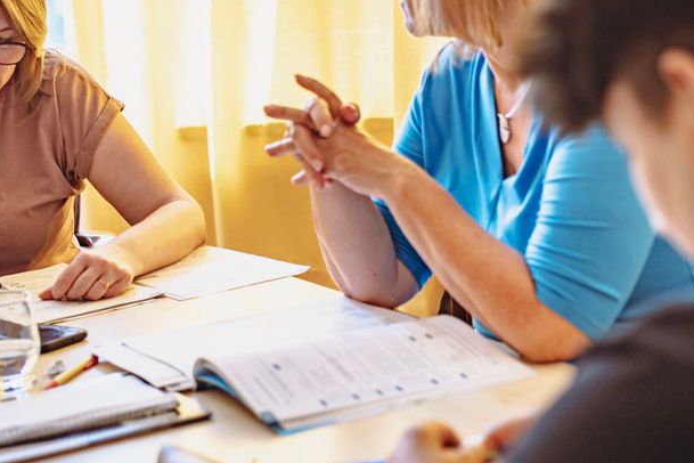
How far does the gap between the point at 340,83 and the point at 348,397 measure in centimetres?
166

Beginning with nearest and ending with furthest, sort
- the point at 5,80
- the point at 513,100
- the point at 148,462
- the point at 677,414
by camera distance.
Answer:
1. the point at 677,414
2. the point at 148,462
3. the point at 513,100
4. the point at 5,80

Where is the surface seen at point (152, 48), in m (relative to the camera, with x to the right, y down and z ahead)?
(-0.49, -0.46, 2.89)

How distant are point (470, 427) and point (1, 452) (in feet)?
1.55

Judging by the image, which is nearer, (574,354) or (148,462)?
(148,462)

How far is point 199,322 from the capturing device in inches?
62.7

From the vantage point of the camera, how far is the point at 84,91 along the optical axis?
2.22m

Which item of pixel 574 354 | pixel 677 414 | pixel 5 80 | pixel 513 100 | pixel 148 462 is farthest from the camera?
pixel 5 80

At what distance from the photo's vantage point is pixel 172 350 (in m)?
1.42

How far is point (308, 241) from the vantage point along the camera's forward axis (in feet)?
9.65

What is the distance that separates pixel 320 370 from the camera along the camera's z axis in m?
1.30

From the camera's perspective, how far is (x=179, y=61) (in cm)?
291

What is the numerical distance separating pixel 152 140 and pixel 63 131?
0.74m

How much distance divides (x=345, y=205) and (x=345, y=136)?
0.16m

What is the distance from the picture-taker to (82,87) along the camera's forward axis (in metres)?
2.22

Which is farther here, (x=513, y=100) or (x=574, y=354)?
(x=513, y=100)

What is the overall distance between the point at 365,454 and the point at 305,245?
1850 mm

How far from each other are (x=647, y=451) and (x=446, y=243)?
90cm

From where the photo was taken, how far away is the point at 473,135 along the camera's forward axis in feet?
5.85

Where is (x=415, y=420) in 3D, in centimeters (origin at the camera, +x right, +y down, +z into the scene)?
(7, 19, 119)

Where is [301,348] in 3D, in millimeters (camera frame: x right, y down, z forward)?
(-54, 137, 1349)

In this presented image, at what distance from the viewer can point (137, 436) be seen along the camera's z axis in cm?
119

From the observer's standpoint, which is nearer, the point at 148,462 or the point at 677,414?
the point at 677,414
